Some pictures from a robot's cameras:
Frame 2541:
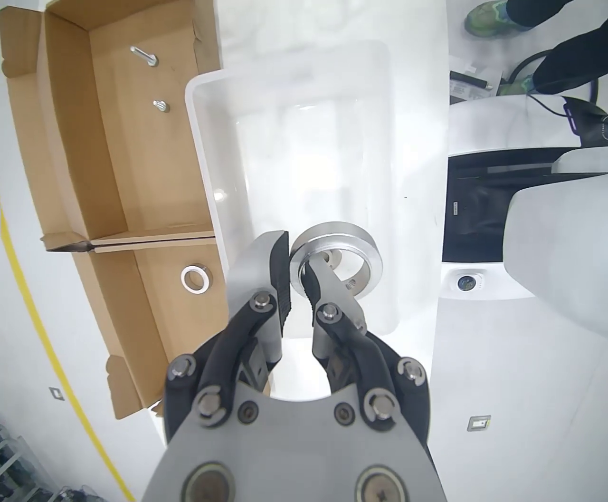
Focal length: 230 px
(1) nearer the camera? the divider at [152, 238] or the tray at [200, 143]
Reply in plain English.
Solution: The tray is closer to the camera.
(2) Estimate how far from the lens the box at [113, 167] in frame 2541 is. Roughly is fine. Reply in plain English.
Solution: Roughly 0.35 meters from the viewpoint.
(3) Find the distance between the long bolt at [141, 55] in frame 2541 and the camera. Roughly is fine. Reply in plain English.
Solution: About 0.27 meters from the camera.
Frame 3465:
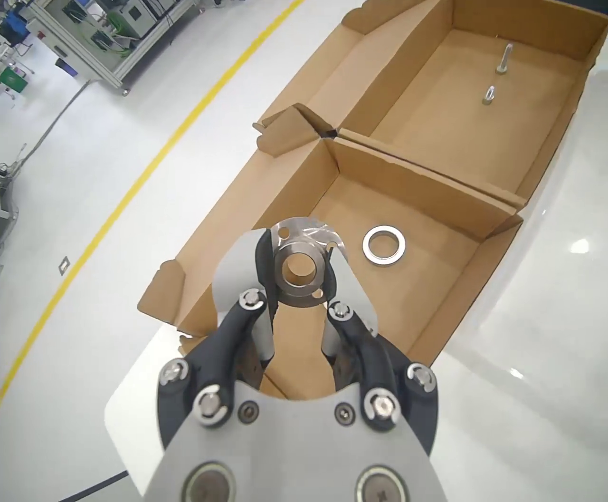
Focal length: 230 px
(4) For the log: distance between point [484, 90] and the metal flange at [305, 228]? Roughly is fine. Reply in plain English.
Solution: I'd say 0.39 meters.
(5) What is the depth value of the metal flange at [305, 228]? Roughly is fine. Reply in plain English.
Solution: Depth: 0.13 meters.
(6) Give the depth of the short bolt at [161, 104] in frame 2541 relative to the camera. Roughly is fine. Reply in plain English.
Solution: Roughly 0.30 meters.
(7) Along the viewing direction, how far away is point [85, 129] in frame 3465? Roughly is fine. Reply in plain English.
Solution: Its depth is about 2.17 meters.
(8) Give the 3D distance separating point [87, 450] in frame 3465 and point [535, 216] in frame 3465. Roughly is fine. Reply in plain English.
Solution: Just about 2.06 meters.
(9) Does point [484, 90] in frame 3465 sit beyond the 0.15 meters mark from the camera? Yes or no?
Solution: Yes.
